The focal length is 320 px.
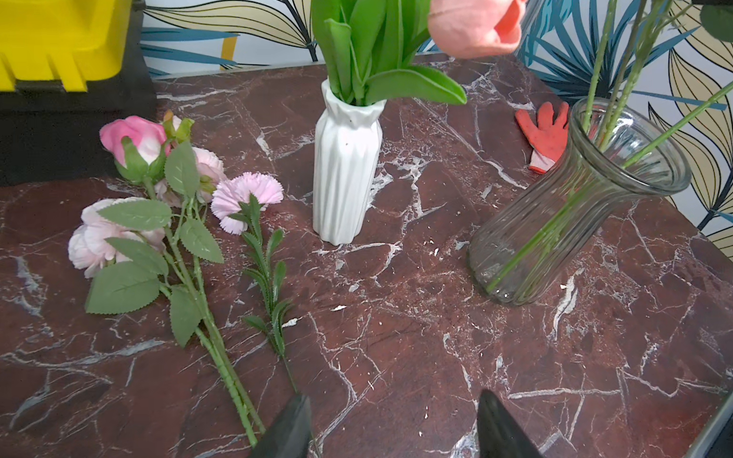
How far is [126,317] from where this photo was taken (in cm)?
32.1

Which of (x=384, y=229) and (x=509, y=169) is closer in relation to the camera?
(x=384, y=229)

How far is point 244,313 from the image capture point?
338 millimetres

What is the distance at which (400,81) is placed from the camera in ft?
0.64

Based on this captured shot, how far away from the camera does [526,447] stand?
69mm

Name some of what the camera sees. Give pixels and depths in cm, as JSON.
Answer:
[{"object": "toolbox", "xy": [23, 11], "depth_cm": 25.3}]

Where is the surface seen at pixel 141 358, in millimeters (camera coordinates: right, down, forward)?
(-198, 107, 304)

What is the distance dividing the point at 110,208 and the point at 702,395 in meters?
0.66

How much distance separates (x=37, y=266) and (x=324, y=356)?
0.28m

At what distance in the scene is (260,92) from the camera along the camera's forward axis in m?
0.52

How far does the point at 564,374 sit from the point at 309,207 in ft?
1.17

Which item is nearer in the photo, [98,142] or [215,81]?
[98,142]

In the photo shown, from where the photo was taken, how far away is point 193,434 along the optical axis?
28.0cm

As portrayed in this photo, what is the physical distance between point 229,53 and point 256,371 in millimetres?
480

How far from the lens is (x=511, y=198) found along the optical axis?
0.49 metres

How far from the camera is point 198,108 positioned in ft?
1.56

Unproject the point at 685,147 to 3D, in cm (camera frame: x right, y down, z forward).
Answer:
(61.2, -14.7, 56.0)

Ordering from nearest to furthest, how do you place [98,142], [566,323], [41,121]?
[41,121], [98,142], [566,323]
